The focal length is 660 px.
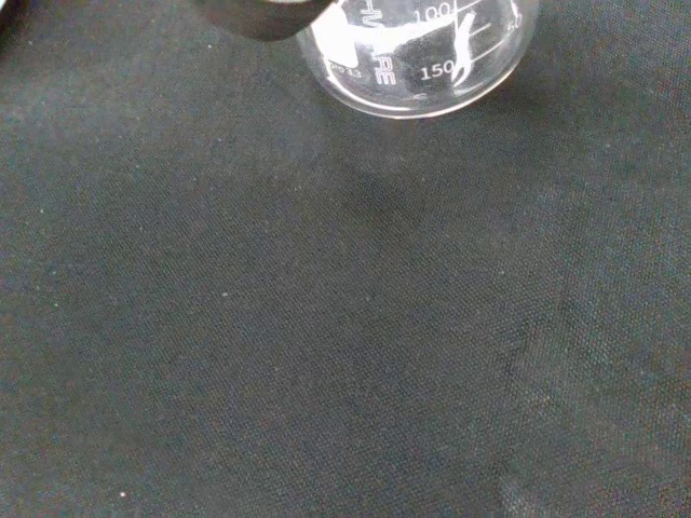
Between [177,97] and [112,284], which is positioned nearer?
[112,284]

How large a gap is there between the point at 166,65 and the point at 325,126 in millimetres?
55

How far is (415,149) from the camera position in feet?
0.540

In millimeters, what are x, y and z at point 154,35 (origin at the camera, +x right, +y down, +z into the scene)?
(-58, -67, 198)

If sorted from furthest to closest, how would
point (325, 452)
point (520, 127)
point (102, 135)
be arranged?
point (102, 135) → point (520, 127) → point (325, 452)

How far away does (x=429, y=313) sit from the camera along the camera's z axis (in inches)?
5.75

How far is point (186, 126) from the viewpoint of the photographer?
0.181 metres

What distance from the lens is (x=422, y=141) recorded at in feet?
0.541

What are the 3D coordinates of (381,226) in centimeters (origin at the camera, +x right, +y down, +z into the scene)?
(0.8, -0.8, 15.7)

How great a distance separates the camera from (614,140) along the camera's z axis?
15.5 cm

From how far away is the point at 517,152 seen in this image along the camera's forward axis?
15.9 centimetres

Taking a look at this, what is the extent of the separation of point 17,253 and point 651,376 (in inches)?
6.09

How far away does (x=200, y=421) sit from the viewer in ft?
0.479

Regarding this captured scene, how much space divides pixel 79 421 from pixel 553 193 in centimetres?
12.0

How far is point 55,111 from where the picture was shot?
193 millimetres

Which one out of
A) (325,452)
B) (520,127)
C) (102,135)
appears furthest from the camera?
(102,135)

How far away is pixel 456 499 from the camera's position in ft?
0.425

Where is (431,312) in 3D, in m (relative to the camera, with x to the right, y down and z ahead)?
(0.018, 0.012, 0.146)

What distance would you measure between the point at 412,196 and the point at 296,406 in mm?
56

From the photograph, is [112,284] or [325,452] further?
[112,284]

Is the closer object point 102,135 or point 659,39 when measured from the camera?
point 659,39

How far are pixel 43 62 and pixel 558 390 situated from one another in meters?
0.174

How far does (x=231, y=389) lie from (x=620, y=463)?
0.081m
